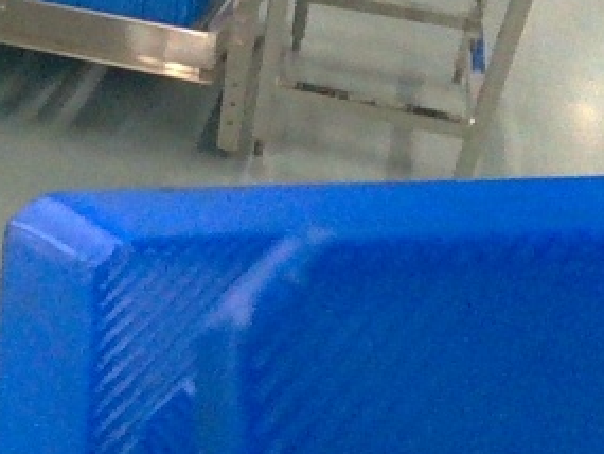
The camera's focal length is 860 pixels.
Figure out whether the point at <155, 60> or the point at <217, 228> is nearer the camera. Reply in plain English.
The point at <217, 228> sits closer.
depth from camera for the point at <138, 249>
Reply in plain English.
8.7 centimetres, roughly.
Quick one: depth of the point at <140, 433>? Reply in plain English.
Roughly 7.3 centimetres from the viewpoint.
